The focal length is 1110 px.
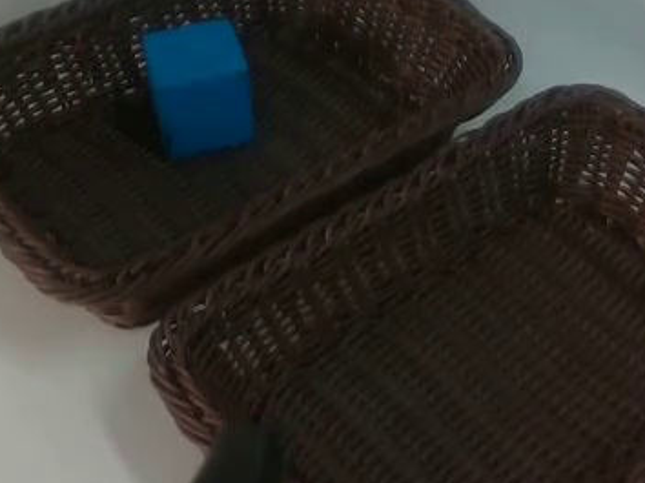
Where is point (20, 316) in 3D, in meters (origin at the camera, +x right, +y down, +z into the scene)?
(-0.149, 0.037, 0.556)

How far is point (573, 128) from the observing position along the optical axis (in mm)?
584

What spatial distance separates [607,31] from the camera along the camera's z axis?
722 mm

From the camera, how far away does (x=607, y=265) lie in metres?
0.577

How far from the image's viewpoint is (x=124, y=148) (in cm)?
61.0

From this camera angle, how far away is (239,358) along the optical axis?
507mm

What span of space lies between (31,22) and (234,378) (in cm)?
23.0

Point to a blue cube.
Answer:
(197, 86)

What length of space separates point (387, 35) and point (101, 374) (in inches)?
10.31

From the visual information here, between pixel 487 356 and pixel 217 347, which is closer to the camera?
pixel 217 347

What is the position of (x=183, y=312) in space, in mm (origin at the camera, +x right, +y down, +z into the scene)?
(-60, 31, 483)

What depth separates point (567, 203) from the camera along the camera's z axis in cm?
60.3

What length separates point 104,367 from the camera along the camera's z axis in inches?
21.23

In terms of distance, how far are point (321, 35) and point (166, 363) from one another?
28.6cm

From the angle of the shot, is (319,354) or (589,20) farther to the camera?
(589,20)

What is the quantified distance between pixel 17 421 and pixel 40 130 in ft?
0.566

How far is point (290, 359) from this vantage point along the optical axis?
1.722 feet

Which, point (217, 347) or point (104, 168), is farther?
point (104, 168)
